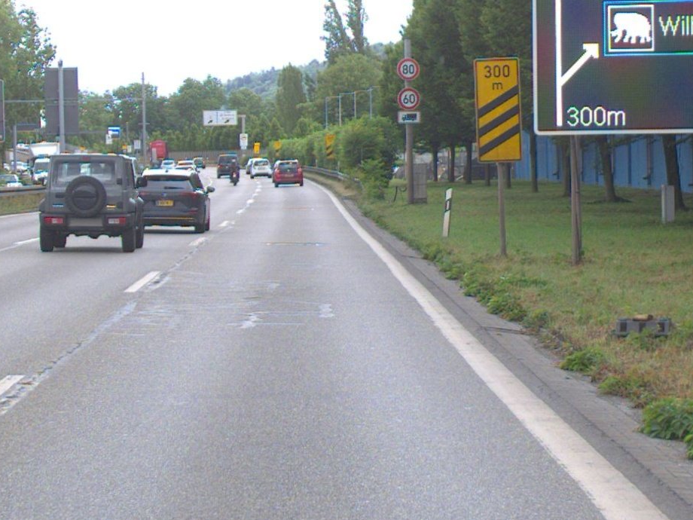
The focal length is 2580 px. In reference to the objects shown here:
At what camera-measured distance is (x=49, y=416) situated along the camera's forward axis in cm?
1557

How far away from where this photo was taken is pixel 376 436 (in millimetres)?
14568

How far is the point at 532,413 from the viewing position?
15874 millimetres

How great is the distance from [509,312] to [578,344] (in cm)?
453

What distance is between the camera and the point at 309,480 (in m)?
12.5

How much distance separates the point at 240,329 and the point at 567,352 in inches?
138

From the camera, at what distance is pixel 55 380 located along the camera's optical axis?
17968mm

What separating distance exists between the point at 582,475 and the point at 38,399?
500cm

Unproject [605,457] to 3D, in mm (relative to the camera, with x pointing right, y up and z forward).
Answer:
(1355, -1026, 13511)

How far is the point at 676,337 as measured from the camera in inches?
795

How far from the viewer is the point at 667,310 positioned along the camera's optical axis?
23679 millimetres

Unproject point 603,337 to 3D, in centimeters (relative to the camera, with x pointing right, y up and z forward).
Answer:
(213, -63, 2134)

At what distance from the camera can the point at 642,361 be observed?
743 inches

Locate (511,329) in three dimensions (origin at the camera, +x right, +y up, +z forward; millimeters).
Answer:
(1555, -651, 24269)

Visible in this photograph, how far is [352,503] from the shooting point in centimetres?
1161

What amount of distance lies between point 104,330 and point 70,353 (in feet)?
9.81

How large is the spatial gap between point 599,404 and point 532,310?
30.8 ft
